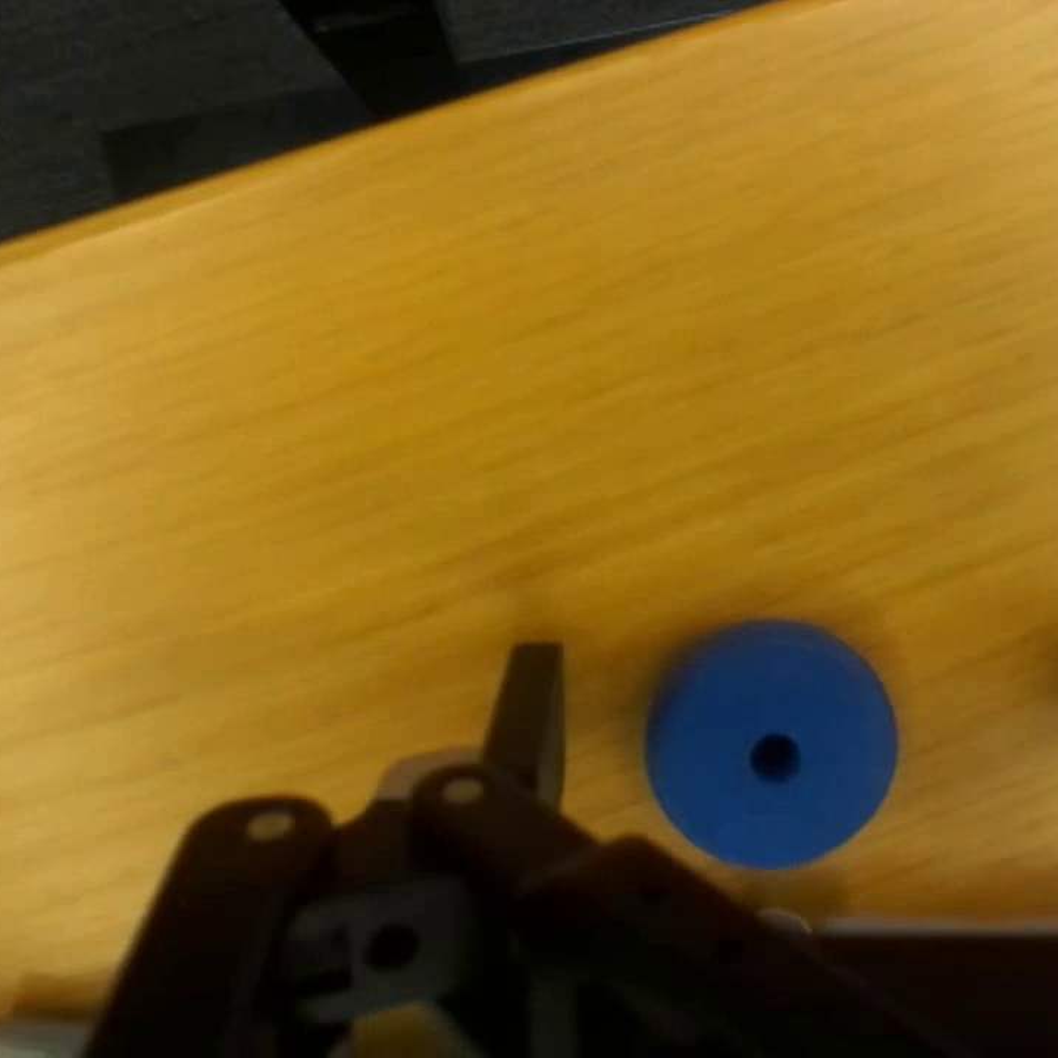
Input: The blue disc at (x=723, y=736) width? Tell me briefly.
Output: I'd say 0.038 m.
